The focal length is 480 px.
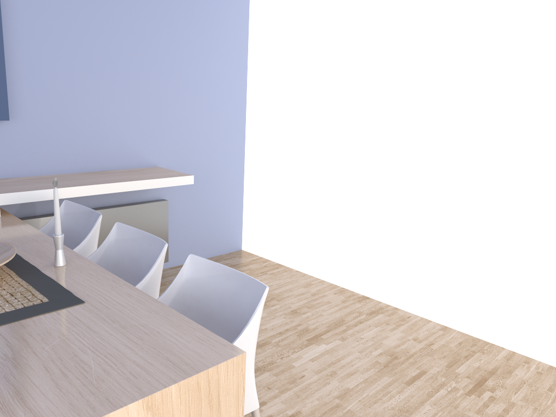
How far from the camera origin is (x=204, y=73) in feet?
12.6

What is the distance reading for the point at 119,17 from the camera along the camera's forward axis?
3263 millimetres

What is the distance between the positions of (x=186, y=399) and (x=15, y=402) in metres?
0.38

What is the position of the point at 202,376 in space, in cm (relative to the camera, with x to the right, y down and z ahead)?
(-19, 42, 121)

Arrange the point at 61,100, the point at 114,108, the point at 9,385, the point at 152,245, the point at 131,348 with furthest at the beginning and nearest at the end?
1. the point at 114,108
2. the point at 61,100
3. the point at 152,245
4. the point at 131,348
5. the point at 9,385

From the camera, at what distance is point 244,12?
4.00 metres

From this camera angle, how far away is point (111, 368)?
3.96ft

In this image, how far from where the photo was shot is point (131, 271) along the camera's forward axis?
223 centimetres

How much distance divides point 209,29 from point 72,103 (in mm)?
1263

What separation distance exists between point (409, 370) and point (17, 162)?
8.61ft

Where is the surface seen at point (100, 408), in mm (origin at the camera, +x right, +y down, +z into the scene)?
(-389, 437, 1054)

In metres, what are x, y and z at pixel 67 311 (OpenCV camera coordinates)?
(-0.66, 0.32, 1.50)

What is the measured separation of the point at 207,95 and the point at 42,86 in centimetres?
128

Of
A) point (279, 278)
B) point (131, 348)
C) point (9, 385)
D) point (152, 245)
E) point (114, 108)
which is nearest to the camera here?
point (9, 385)

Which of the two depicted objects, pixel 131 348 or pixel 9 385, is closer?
pixel 9 385

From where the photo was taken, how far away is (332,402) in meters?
2.29

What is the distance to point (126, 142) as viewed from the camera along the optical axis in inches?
137

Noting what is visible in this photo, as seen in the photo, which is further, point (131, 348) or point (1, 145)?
point (1, 145)

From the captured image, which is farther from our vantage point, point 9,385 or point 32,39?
point 32,39

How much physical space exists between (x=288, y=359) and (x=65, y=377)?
5.40 feet

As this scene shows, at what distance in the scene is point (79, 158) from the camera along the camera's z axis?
3.25 meters

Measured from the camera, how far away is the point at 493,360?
2.74 m

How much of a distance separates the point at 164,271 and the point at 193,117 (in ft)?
4.11
